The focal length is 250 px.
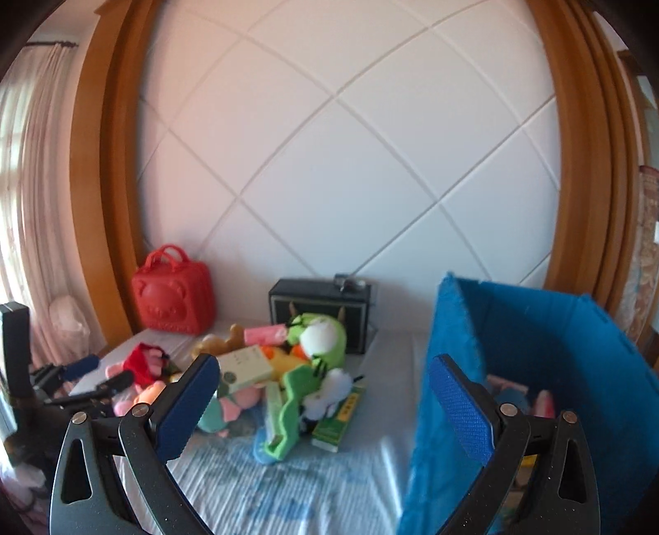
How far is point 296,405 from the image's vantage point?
15.28 inches

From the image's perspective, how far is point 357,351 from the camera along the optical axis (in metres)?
0.680

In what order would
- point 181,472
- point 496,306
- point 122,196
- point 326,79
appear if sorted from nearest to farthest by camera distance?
point 181,472 < point 496,306 < point 326,79 < point 122,196

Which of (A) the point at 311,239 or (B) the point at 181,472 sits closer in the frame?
(B) the point at 181,472

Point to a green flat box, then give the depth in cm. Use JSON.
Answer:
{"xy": [339, 417], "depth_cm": 43.0}

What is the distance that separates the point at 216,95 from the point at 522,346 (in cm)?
107.8

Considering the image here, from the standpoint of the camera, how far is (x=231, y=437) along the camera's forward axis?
418mm

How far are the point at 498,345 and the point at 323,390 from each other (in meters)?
0.398

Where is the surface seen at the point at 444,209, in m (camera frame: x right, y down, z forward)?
(0.331, -0.196, 0.629)

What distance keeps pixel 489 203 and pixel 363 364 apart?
581mm

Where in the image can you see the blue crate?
(535,390)

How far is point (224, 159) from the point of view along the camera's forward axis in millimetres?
660

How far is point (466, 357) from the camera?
241 mm

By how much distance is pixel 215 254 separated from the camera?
77.8 centimetres

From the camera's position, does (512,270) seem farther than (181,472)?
Yes

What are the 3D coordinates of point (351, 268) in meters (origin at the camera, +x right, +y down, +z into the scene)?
(0.076, -0.035, 0.733)

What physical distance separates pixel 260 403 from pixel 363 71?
2.845 feet

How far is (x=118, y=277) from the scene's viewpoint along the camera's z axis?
0.734 metres

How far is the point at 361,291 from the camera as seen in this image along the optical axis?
0.658 meters
